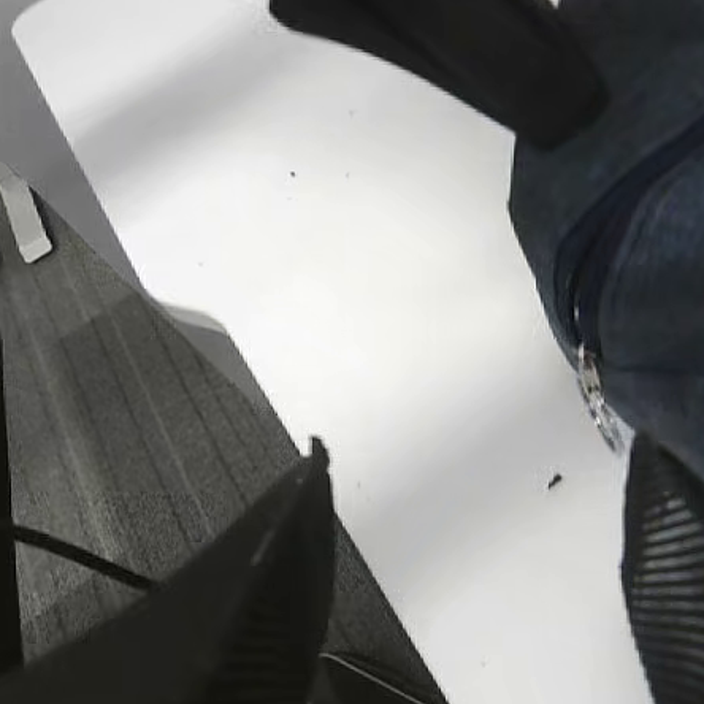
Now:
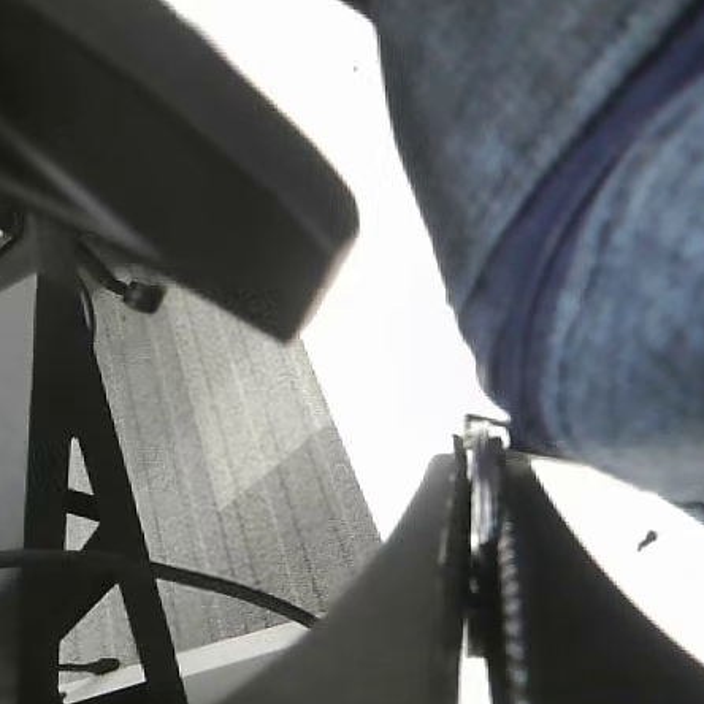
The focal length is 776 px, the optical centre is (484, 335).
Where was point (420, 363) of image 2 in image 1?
[350, 419]
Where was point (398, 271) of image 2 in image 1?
[326, 355]
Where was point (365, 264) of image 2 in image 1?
[295, 350]
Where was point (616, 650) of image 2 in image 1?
on the gripper
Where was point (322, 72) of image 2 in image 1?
[247, 212]
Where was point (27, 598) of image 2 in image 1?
out of view
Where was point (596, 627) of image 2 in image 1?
on the gripper
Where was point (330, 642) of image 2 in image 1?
on the gripper
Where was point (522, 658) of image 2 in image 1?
on the gripper
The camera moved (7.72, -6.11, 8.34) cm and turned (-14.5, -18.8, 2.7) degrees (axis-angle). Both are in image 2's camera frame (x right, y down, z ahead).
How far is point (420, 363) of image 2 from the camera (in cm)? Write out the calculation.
Same point in image 1: (350, 419)
Lens distortion: small
Without the rotation = (350, 419) rotated by (14.5, 18.8, -2.7) degrees = (608, 220)
Parallax in x = 608 - 420 = 188 px
Pixels from centre = 608 - 484 = 124 px
Depth = (focal length * move right - pixels from centre * move ahead) / parallax = (776 * 7.72 - 124 * 8.34) / 188 = (5990.72 - 1034.16) / 188 = 4956.56 / 188 = 26.4 cm
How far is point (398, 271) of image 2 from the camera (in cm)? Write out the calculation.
Same point in image 1: (326, 355)
Lens distortion: small
Without the rotation = (326, 355) rotated by (14.5, 18.8, -2.7) degrees = (580, 156)
Parallax in x = 580 - 398 = 182 px
Pixels from centre = 580 - 484 = 96 px
Depth = (focal length * move right - pixels from centre * move ahead) / parallax = (776 * 7.72 - 96 * 8.34) / 182 = (5990.72 - 800.64) / 182 = 5190.08 / 182 = 28.5 cm
